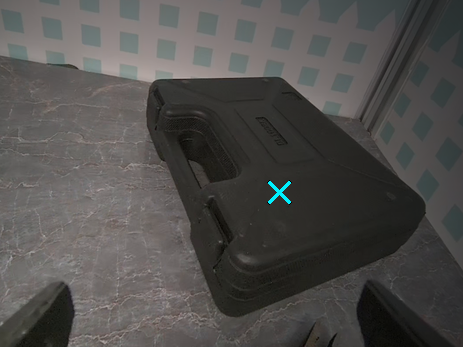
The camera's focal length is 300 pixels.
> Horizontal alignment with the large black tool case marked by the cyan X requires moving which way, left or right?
right
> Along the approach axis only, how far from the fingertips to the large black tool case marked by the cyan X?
12.4 centimeters
